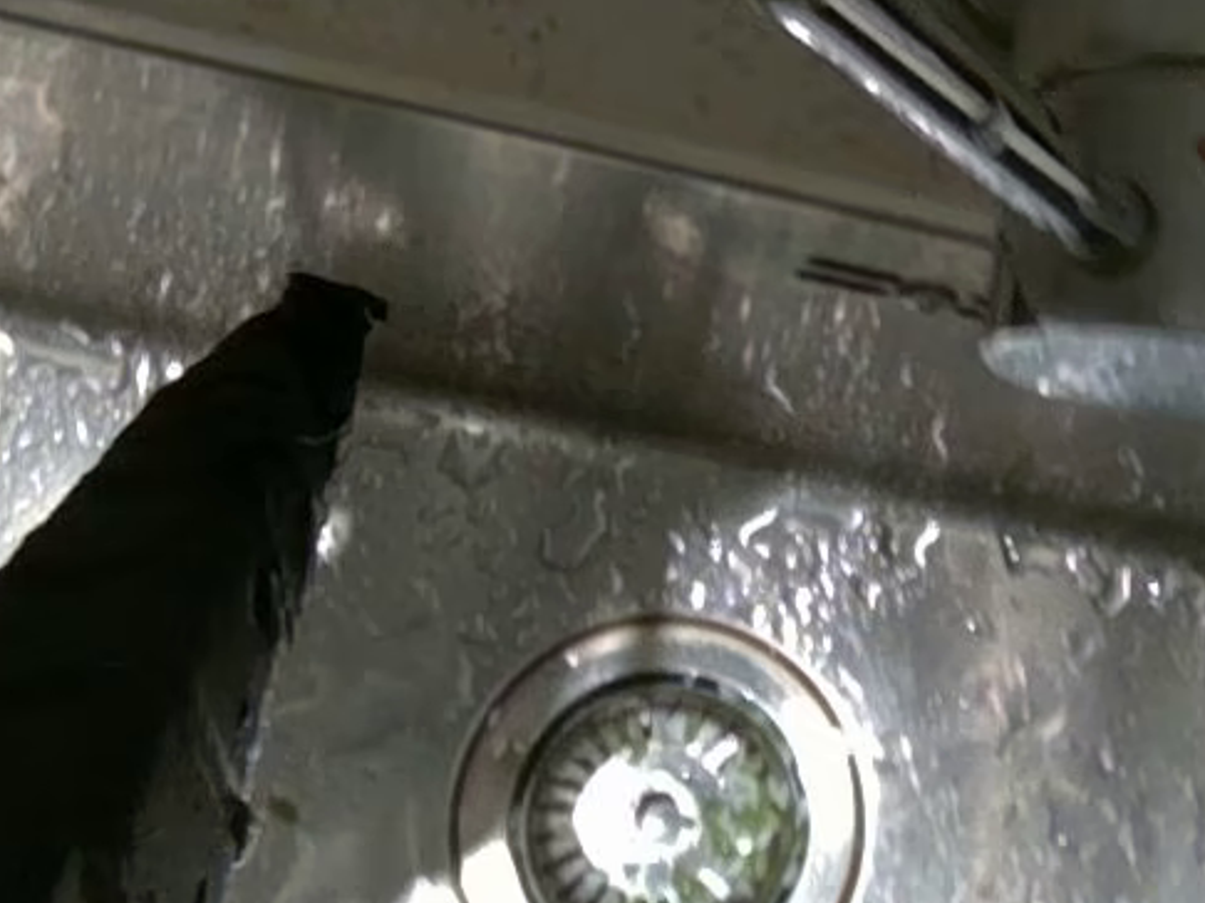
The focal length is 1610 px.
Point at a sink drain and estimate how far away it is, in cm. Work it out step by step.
Location: (660, 800)
Edge pixels: (454, 826), (859, 826)
Apparent span = 859 - 454 = 405 px
Real span ≈ 11.0 cm
Depth = focal length * real span / apparent span = 1610 * 11.0 / 405 = 43.7 cm
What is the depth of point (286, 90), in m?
0.24
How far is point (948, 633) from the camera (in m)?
0.45
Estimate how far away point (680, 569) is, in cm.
43.9
